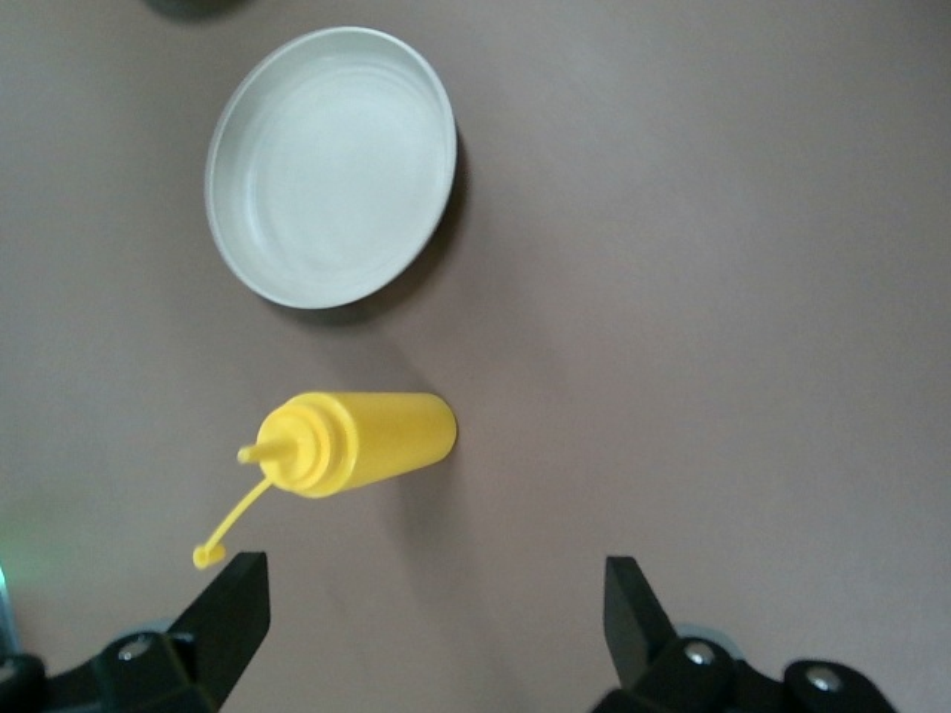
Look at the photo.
What's the straight-line gap from fingertip to the yellow squeeze bottle at (324, 444) (centimeters)? No need to be exact. Digits only.
11

